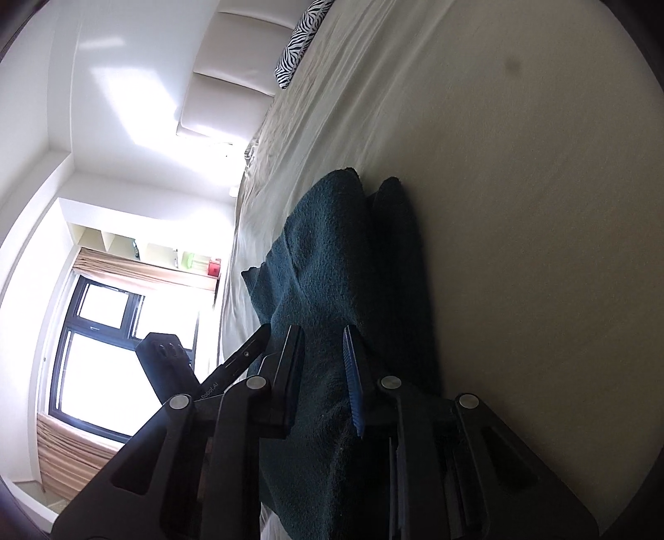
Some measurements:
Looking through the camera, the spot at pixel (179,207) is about 75.1 inches away.
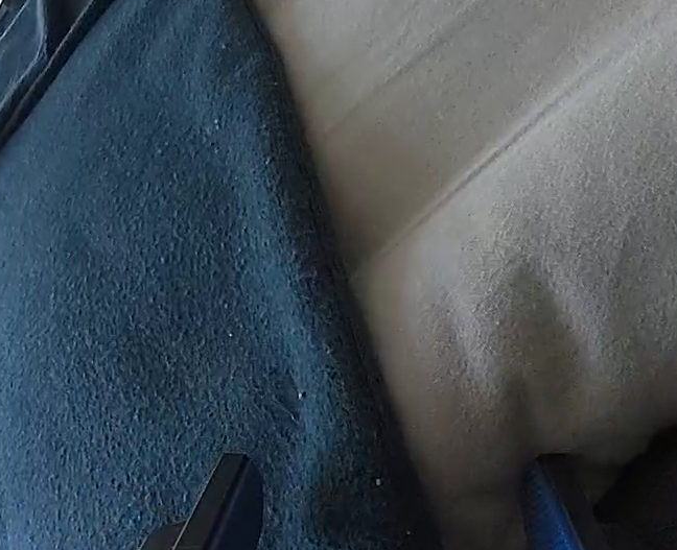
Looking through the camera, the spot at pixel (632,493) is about 4.2 inches away.
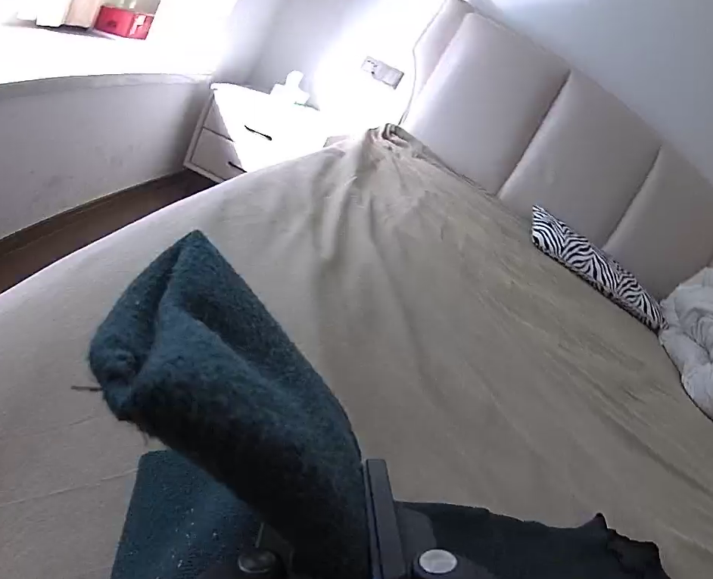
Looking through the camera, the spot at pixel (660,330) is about 53.7 inches away.
